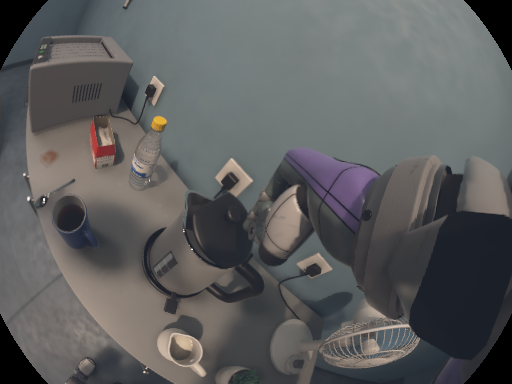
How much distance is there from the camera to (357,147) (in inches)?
12.48

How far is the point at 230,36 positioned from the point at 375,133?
0.42 metres

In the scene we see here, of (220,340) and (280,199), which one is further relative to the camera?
(220,340)

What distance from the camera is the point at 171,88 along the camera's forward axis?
0.43 meters

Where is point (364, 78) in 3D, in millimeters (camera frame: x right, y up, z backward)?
(228, 238, -251)

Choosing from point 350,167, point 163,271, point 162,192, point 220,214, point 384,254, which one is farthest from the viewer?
point 162,192

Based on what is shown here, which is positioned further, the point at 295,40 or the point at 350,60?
the point at 295,40

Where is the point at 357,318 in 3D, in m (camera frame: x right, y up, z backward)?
(0.258, -0.322, -0.295)

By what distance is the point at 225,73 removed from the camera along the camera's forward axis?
0.36m

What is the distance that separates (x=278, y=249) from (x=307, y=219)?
28 mm

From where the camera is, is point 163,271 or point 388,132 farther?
point 388,132

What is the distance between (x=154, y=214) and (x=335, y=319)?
2.687 feet

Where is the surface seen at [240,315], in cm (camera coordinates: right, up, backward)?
(-4.2, -33.4, -37.7)

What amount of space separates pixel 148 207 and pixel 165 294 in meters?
0.23

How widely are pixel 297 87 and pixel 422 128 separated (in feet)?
1.00

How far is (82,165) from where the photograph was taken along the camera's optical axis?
0.945 feet

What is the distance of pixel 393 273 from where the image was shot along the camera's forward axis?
0.02 m

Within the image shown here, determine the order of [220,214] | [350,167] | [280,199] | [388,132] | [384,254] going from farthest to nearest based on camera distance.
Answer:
[388,132]
[220,214]
[280,199]
[350,167]
[384,254]

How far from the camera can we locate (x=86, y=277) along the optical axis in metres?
0.19

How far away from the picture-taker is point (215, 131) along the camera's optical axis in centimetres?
43.0

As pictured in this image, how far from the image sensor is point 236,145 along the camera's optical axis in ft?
1.39

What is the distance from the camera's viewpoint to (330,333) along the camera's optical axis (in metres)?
0.61

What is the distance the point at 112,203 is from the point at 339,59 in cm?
62.1
